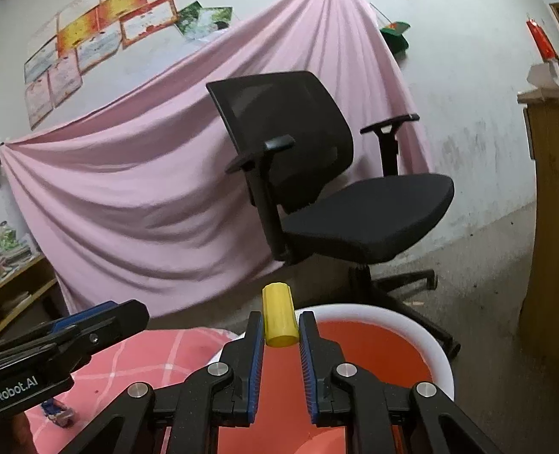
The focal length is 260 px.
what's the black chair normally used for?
sitting on

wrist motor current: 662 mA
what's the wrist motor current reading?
662 mA

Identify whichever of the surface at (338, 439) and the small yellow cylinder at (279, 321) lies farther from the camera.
The surface at (338, 439)

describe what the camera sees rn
A gripper is holding a small yellow cylinder over a white-rimmed, reddish round surface, with a black office chair, a draped pink cloth and papers on the wall behind.

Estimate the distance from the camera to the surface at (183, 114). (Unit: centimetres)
Roughly 88.8 centimetres

